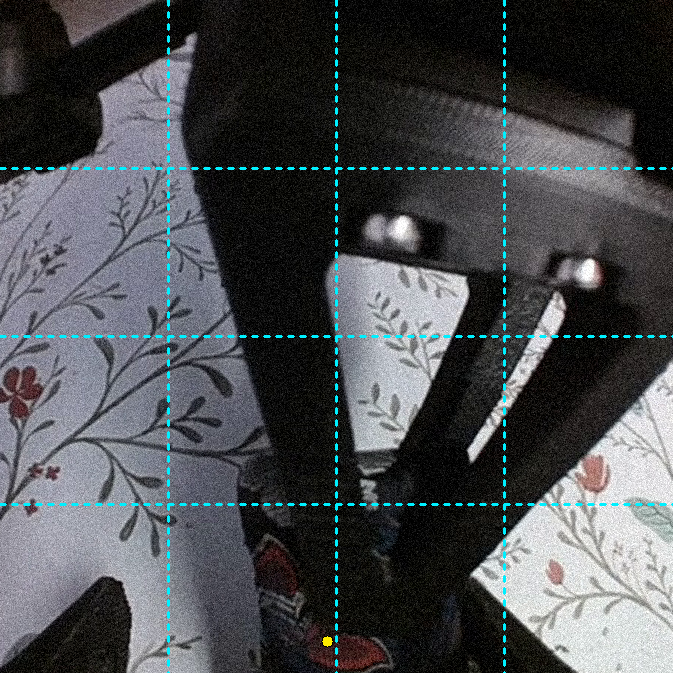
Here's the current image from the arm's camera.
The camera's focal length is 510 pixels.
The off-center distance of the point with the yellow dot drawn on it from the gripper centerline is 0.3 inches to the right.
